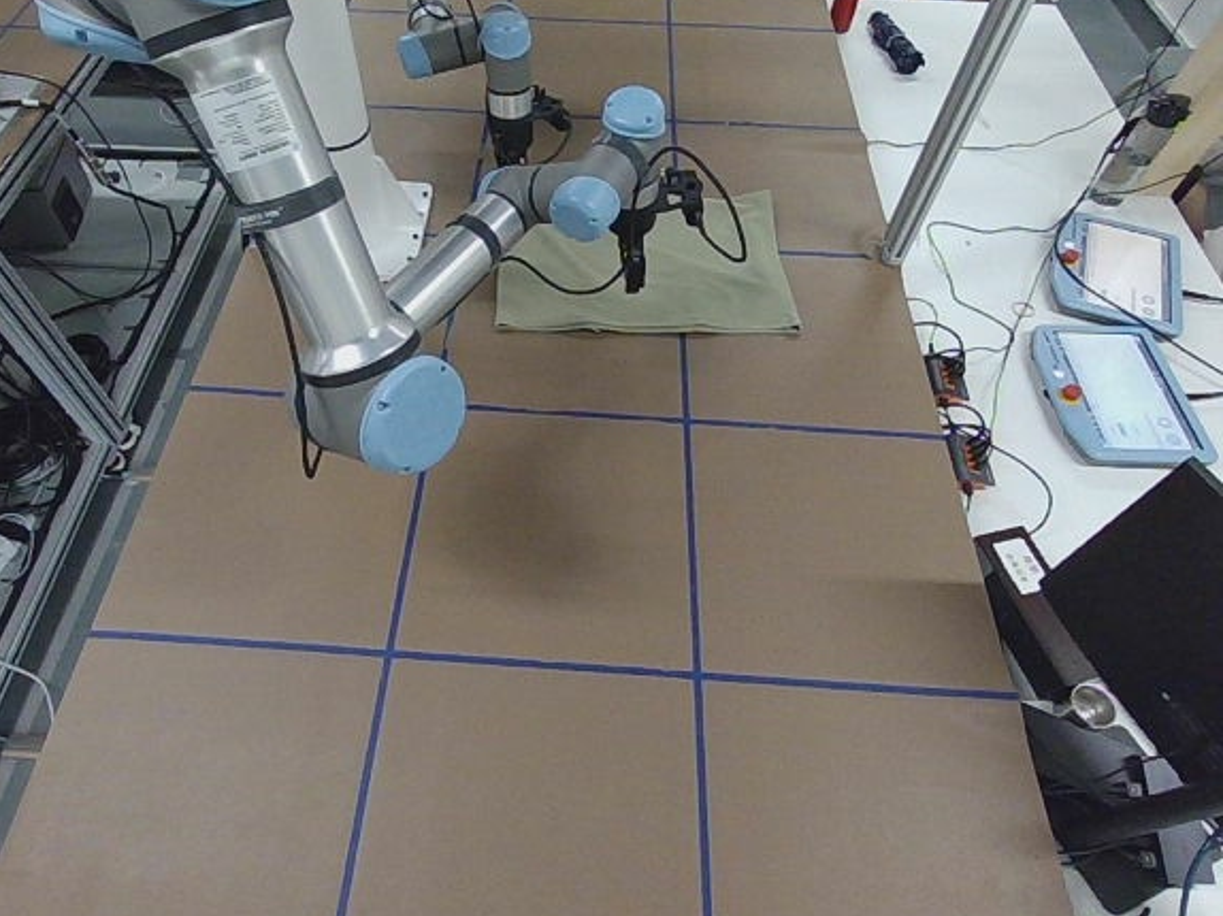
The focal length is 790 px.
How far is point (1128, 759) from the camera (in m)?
0.998
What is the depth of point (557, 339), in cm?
134.0
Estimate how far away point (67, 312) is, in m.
2.336
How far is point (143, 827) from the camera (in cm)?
90.7
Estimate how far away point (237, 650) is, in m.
1.018
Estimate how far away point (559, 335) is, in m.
1.341
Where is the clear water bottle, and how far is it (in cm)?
(1145, 137), 161.2 cm
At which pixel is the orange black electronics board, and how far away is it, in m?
(970, 448), 1.281 m
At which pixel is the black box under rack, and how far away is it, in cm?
(45, 216), 240.4 cm
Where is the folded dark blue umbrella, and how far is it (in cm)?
(885, 33), 203.5 cm
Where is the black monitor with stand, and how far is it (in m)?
(1113, 650), 0.930 m
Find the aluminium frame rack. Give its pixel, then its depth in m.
(13, 418), 2.060 m
